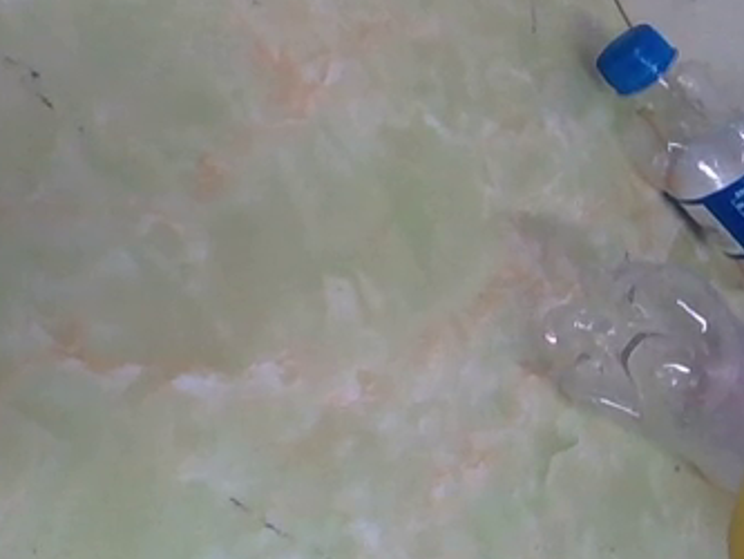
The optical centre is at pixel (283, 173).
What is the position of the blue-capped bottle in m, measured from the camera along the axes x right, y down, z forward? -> (0.191, -0.007, 0.383)
